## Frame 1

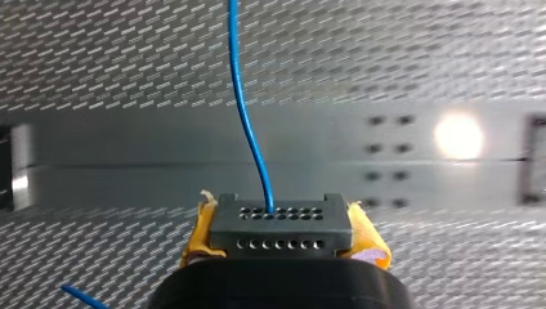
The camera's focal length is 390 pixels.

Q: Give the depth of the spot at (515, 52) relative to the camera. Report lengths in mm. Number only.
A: 402
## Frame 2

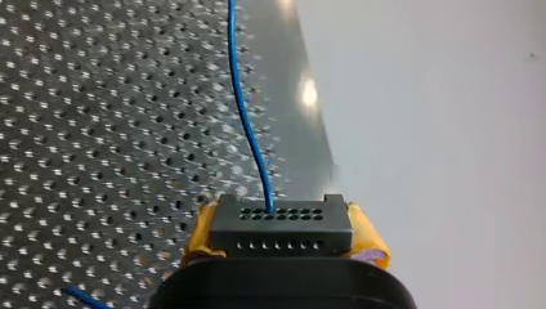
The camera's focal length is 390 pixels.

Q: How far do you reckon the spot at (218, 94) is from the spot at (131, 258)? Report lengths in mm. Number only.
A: 165
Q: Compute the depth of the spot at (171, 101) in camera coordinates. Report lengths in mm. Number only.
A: 354
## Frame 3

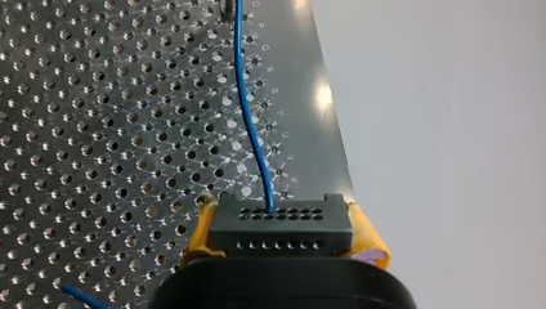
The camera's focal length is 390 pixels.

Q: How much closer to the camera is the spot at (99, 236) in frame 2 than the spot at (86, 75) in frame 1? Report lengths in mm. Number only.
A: 105
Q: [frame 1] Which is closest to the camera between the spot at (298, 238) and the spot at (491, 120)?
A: spot at (298, 238)
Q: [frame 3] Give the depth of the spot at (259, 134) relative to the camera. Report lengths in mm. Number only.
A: 333
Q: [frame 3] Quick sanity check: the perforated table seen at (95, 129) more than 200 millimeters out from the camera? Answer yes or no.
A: yes
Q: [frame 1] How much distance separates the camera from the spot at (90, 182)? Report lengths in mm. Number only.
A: 458
